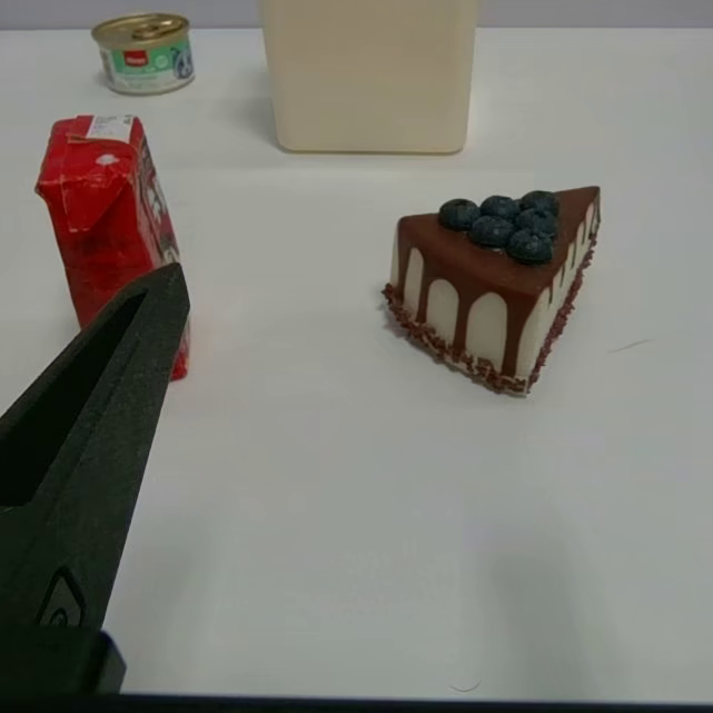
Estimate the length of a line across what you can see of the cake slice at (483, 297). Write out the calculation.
Physical size ≈ 6.9 cm
Opposite edges: (467, 373), (505, 196)
Size in pixels = √((505 − 467)² + (373 − 196)²) = 181 px
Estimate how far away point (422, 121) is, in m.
0.405
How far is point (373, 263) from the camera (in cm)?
34.0
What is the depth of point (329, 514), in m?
0.230
